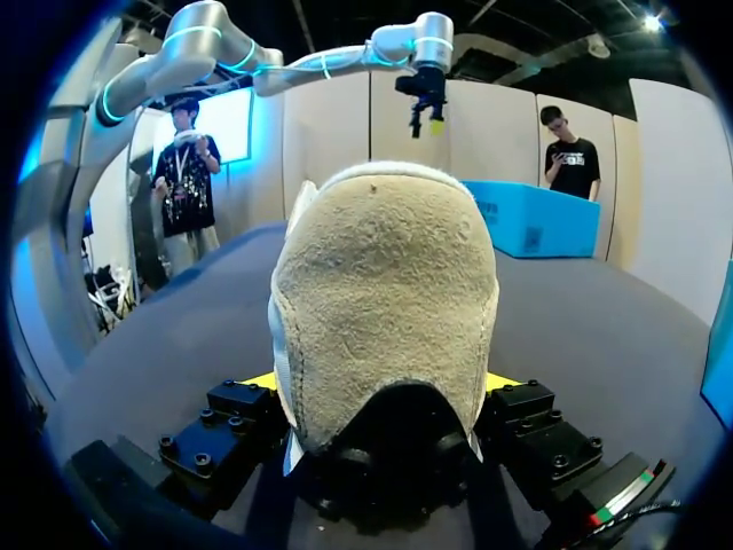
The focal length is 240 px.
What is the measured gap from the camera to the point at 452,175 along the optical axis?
1.760m

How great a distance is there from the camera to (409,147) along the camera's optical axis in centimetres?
155.4

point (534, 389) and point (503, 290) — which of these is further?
point (503, 290)

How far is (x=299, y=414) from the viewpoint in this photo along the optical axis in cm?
5.6

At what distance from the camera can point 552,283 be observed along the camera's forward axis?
0.298 m

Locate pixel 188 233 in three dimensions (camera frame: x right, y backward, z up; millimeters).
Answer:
(-1185, -1101, 299)

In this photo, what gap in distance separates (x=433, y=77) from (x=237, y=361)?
640 mm

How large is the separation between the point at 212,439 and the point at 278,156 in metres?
2.096

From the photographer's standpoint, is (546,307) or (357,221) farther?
(546,307)

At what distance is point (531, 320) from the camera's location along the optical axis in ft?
0.693

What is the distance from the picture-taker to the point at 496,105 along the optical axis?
1422 millimetres

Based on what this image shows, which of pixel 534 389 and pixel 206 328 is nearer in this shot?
pixel 534 389

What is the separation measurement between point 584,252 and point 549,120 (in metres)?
1.398

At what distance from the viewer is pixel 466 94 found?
1450mm

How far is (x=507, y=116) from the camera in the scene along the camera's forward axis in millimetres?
1436

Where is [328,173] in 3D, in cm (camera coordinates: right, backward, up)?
(-40.0, -163.0, 80.5)

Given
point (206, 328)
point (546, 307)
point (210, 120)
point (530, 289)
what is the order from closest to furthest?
point (206, 328) → point (546, 307) → point (530, 289) → point (210, 120)

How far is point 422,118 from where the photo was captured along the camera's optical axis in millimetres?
1498

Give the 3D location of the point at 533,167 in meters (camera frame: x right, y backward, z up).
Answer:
(1.268, -1.568, 0.959)

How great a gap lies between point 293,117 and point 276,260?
1.776 m

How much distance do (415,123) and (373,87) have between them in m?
1.211

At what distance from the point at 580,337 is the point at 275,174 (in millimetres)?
2097

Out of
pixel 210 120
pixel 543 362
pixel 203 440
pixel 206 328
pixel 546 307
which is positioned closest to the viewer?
pixel 203 440
